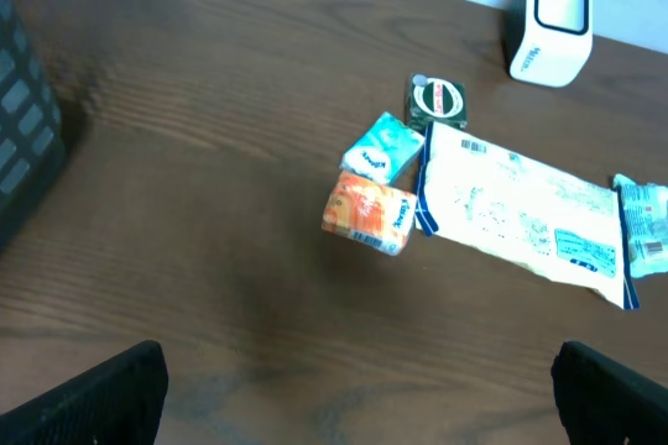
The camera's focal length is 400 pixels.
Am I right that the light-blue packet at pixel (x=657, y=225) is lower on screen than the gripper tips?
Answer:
No.
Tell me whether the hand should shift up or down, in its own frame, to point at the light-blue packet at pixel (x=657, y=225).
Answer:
Down.
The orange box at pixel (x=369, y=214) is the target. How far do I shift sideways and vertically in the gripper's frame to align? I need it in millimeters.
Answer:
11 millimeters to the right; 73 millimeters down.
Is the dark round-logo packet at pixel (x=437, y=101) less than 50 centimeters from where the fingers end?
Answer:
Yes.
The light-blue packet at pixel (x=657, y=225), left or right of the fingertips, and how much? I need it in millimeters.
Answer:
295 millimeters to the right.
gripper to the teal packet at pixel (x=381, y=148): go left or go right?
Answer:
Right.
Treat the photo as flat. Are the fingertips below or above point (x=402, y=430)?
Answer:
Above.
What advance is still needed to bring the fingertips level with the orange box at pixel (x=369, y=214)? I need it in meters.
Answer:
0.242 meters.
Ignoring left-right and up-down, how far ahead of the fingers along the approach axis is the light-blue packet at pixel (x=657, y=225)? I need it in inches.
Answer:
11.0 inches.
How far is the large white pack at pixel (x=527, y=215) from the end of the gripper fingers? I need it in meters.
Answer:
0.312 meters.
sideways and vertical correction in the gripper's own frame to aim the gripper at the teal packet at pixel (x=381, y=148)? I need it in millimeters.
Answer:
23 millimeters to the right; 31 millimeters down.
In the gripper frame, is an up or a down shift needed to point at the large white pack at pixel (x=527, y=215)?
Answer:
Down.
